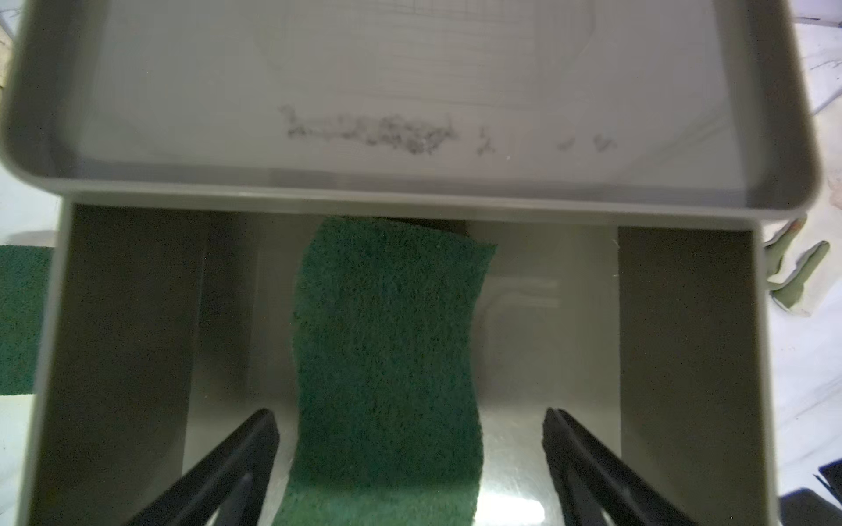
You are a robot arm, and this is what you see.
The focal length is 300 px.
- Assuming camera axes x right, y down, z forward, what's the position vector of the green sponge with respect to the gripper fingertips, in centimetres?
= (-1.0, -2.3, 1.2)
